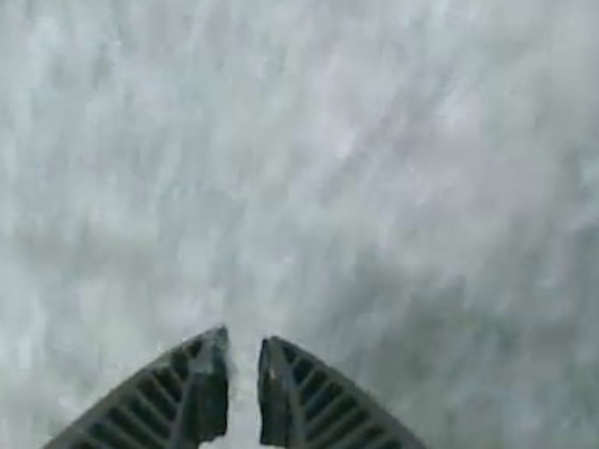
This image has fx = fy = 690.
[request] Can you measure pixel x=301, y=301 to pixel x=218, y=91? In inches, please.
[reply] around 2.7 inches
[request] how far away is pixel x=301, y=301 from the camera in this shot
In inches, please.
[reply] around 7.3 inches
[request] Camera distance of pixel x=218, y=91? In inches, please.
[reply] around 8.1 inches
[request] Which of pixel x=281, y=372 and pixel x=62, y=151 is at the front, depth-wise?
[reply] pixel x=281, y=372
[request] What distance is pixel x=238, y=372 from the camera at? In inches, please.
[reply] around 7.1 inches
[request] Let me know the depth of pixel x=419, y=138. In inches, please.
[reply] around 7.8 inches
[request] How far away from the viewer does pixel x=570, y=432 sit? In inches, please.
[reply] around 6.8 inches
